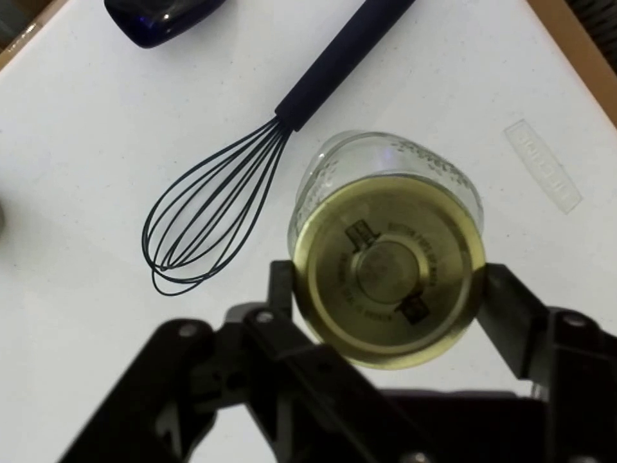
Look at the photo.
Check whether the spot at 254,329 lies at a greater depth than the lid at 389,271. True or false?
False
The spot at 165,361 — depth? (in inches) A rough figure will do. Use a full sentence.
The spot at 165,361 lies at roughly 4 inches from the camera.
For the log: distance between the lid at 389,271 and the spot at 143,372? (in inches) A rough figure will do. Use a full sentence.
Measured point to point, the lid at 389,271 and the spot at 143,372 are 3 inches apart.
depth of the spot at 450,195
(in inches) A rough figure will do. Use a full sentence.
From the viewpoint of this photo, the spot at 450,195 is 6 inches away.
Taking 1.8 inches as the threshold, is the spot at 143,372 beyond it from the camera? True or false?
True
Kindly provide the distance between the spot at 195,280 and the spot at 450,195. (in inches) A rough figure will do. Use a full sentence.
The distance from the spot at 195,280 to the spot at 450,195 is 10 inches.
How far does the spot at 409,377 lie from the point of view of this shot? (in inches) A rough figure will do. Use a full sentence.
From the lens, the spot at 409,377 is about 15 inches away.
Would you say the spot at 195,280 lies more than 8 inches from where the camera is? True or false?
True
